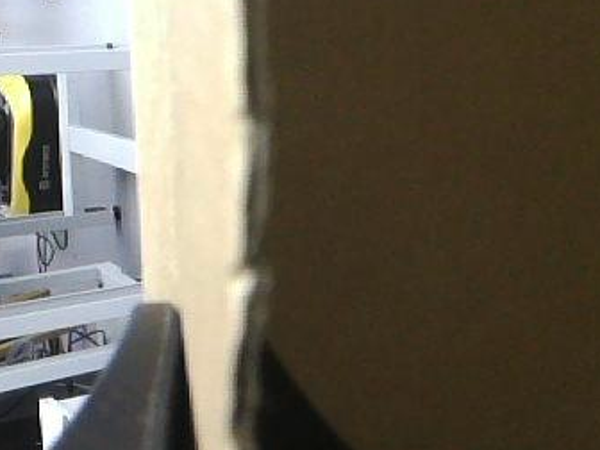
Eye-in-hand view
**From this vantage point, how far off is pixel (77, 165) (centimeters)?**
322.5 cm

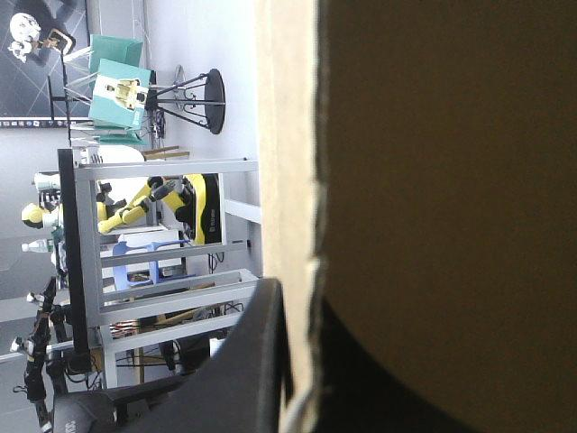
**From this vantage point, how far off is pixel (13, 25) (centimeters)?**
427.4 cm

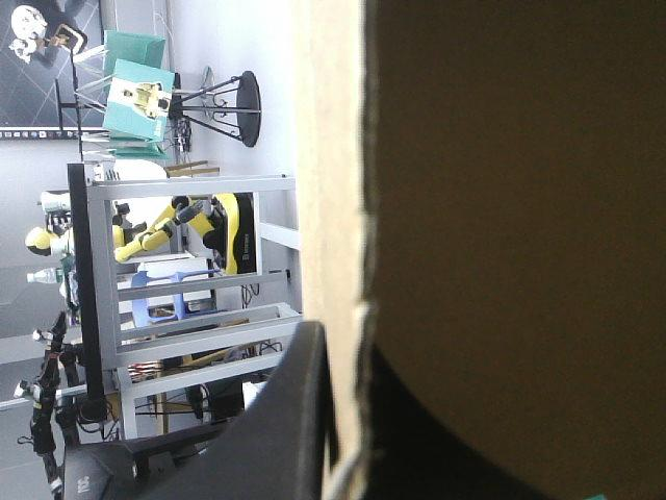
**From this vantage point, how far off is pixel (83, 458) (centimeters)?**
160.7 cm

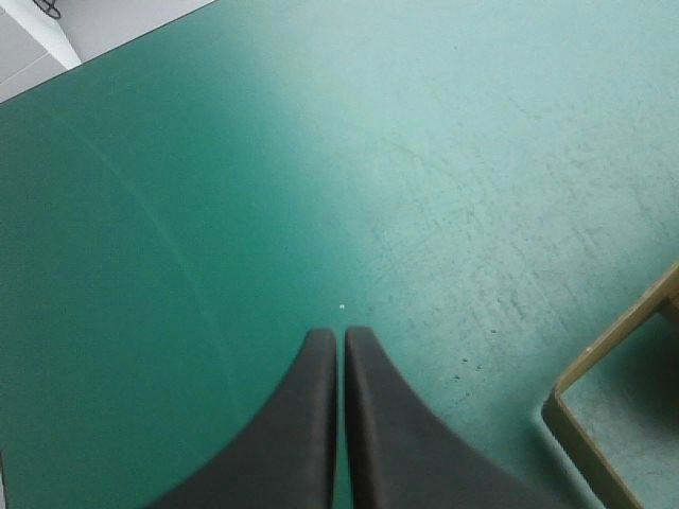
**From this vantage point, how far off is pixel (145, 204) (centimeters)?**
44.2 cm

